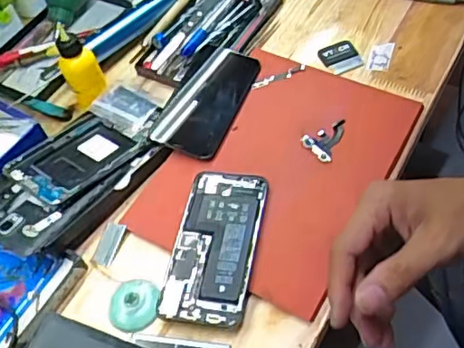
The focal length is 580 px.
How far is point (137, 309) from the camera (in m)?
0.467
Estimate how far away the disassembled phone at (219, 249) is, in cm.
49.6
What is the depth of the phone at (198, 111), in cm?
59.1
